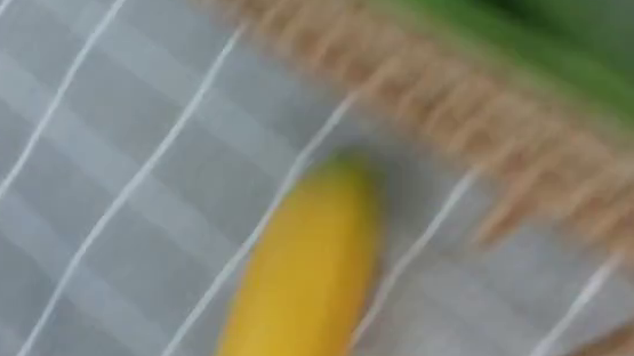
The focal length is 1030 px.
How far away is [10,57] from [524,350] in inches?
9.08

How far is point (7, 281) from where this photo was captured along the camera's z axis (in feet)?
1.243

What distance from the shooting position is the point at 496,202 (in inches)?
11.65

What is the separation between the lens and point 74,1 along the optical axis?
1.296 feet

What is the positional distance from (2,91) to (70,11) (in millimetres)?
40

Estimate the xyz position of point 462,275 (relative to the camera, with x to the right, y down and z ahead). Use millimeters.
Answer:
(42, 28, 297)

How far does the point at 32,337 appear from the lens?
1.206 ft

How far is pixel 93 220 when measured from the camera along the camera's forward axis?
0.366 m

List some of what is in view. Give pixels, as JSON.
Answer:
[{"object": "basket", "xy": [610, 200]}]

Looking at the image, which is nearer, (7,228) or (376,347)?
(376,347)

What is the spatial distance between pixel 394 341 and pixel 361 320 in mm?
12

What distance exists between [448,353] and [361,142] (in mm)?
71

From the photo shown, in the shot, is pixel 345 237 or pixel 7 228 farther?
pixel 7 228

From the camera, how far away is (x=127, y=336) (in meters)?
0.349

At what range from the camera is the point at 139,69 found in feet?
1.221

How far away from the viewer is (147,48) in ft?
1.223

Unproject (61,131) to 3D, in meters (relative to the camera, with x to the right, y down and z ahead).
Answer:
(-0.092, -0.017, 0.384)
